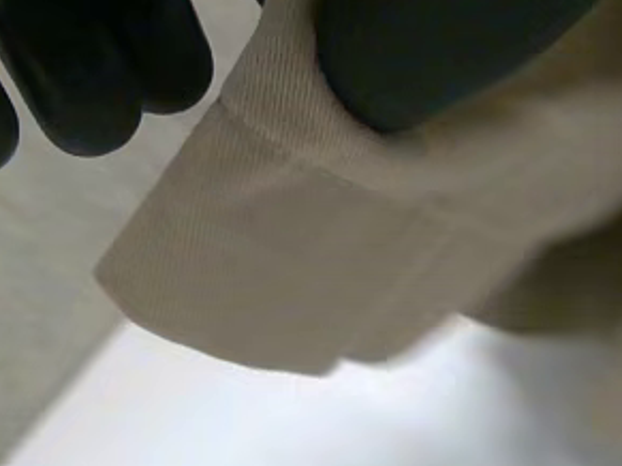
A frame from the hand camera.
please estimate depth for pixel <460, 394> approximately 14.6 inches
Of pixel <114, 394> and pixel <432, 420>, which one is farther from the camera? pixel <114, 394>
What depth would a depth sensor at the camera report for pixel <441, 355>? approximately 15.5 inches
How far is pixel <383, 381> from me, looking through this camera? approximately 16.0 inches
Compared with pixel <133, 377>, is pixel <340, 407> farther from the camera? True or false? false
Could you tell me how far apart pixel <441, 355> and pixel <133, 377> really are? approximately 9.7 inches
